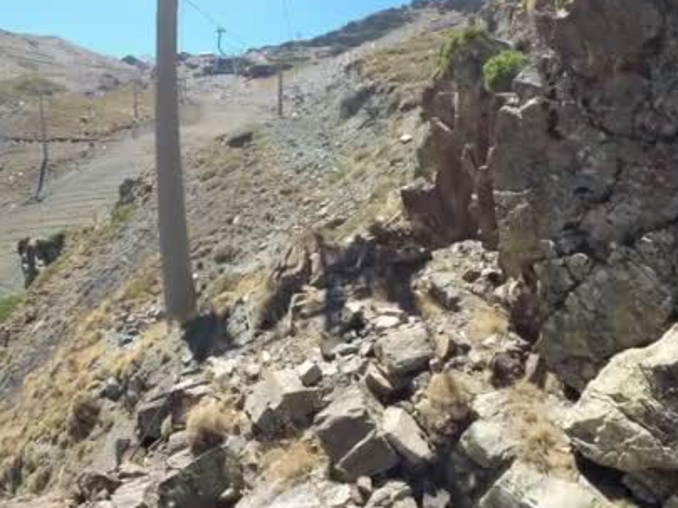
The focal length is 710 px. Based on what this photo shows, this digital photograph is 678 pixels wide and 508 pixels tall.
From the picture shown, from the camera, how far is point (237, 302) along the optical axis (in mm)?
18198

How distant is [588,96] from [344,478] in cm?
629

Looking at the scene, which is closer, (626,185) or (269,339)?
(626,185)

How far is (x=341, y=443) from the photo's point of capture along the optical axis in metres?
9.96

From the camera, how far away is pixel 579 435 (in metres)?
7.94

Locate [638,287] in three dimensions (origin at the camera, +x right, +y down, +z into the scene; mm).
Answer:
(3663, 411, 8577)

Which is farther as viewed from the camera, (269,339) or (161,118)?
(161,118)

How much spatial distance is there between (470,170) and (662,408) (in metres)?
7.44

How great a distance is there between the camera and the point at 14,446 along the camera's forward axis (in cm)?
1820

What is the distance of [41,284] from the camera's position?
108ft

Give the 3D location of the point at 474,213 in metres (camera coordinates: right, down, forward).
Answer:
(2.67, -0.80, 14.00)

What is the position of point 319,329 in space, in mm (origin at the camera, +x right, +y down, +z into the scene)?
(-366, 1455, 13836)

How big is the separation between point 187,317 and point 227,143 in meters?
21.2

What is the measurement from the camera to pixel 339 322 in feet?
44.4

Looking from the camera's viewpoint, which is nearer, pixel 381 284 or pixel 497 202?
pixel 497 202

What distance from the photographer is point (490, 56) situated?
14360 millimetres

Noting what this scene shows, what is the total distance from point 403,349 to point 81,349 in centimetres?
1363

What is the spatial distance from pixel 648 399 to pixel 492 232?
5.98 metres

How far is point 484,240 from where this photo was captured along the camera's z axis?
13.4 m

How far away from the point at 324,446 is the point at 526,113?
5.59 m

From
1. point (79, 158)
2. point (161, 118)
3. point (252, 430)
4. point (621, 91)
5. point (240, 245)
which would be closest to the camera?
point (621, 91)

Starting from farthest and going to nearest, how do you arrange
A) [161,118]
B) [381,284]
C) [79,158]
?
[79,158]
[161,118]
[381,284]

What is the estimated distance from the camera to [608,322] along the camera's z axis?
8824 millimetres
